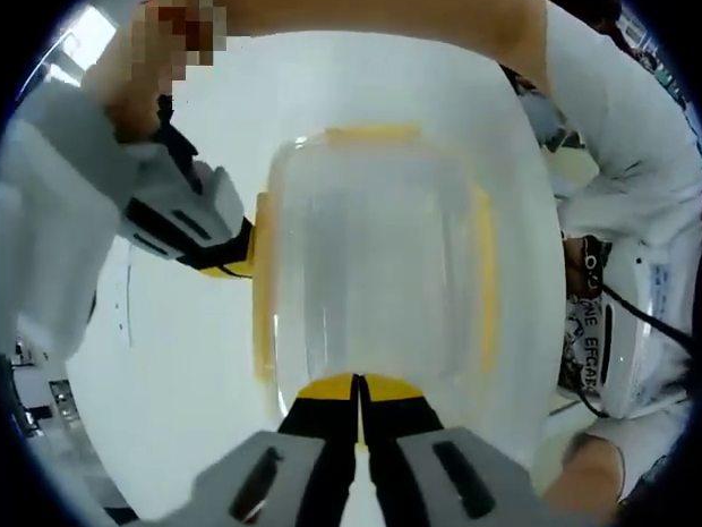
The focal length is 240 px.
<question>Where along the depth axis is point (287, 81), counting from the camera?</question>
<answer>0.233 metres</answer>
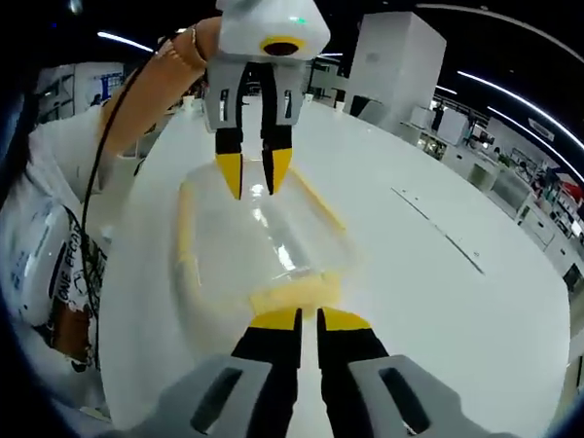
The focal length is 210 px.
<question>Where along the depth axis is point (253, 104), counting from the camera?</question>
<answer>1.181 metres</answer>
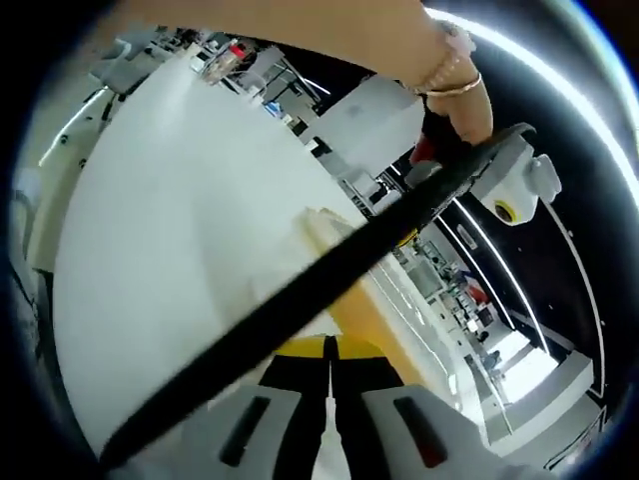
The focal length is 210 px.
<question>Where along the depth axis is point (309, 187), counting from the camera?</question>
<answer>0.538 metres</answer>
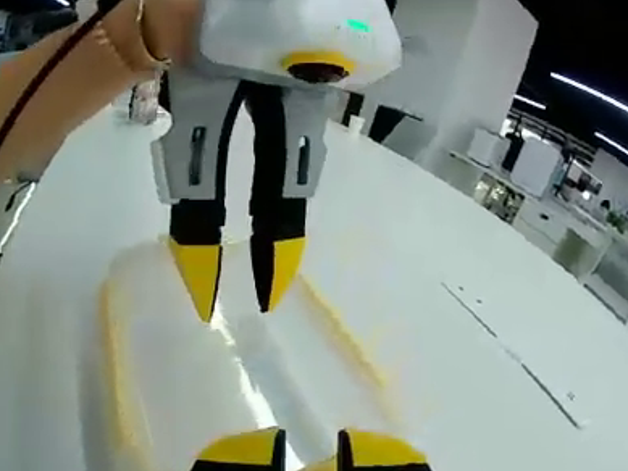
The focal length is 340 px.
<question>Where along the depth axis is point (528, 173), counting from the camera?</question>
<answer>2.095 metres</answer>
